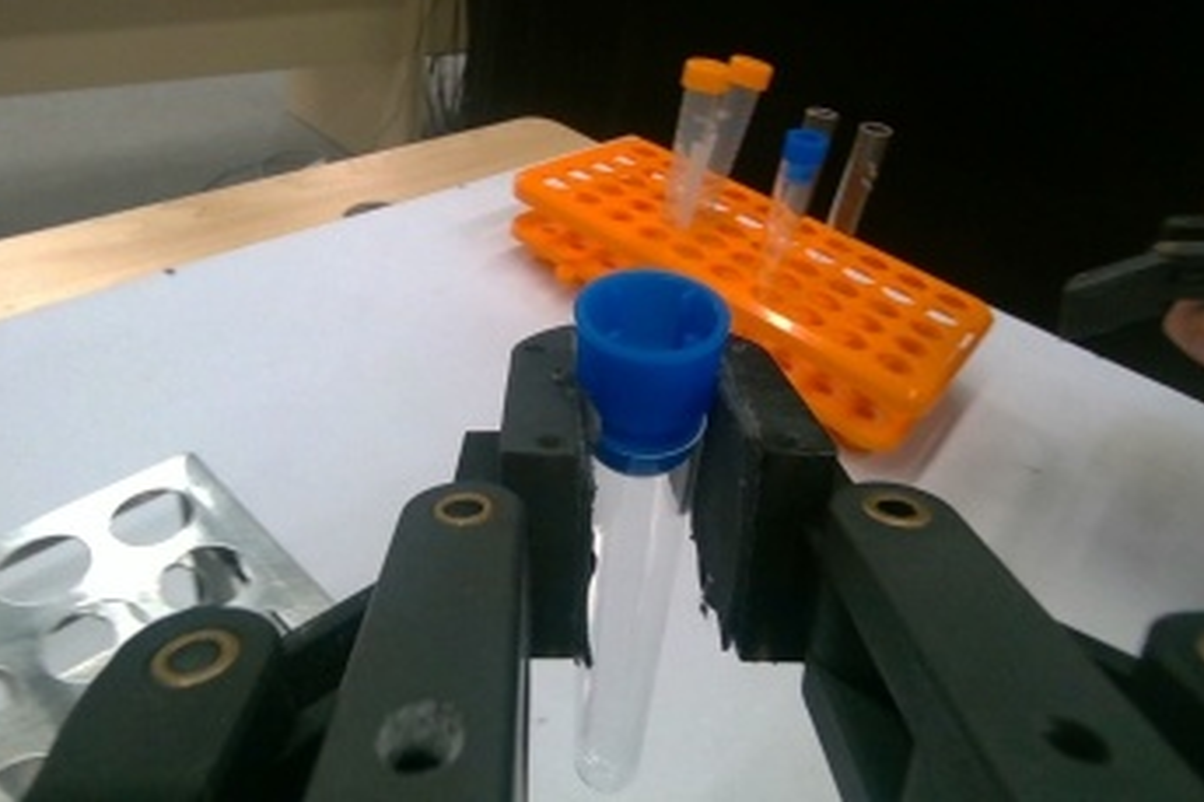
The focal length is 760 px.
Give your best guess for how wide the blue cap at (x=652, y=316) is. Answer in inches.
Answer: About 0.6 inches
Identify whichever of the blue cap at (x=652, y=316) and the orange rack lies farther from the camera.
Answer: The orange rack
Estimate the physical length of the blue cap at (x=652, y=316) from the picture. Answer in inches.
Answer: About 1.0 inches
